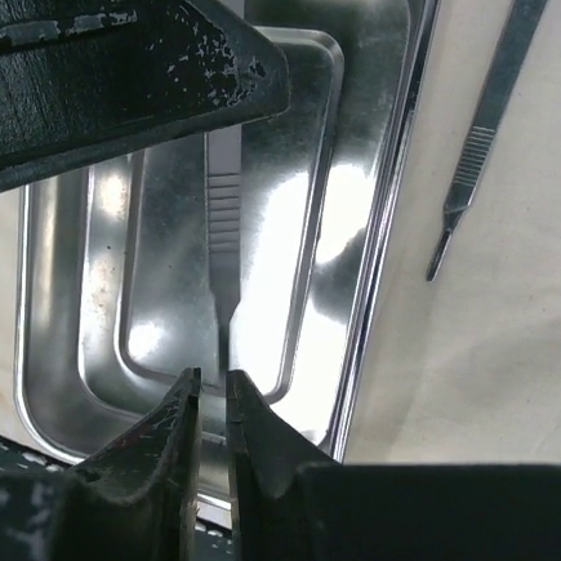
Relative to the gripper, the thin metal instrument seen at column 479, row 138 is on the right.
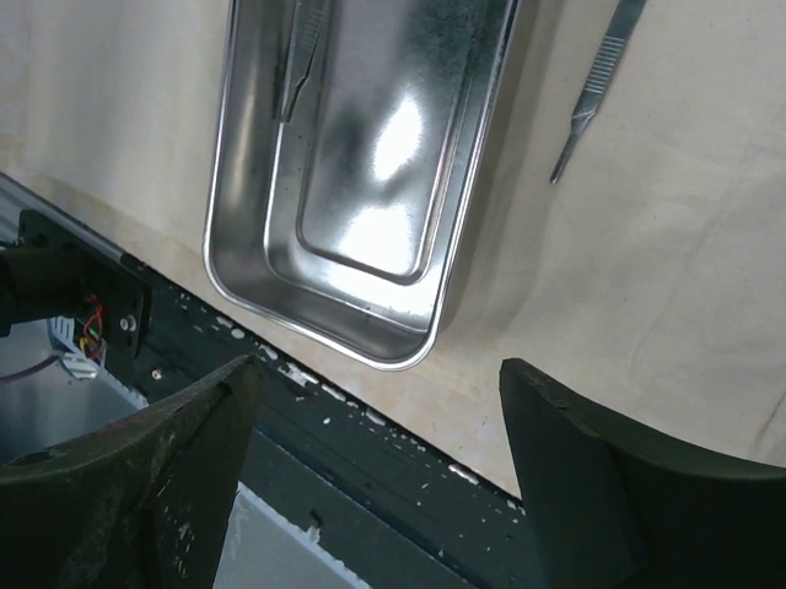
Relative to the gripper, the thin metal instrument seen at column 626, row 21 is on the right.
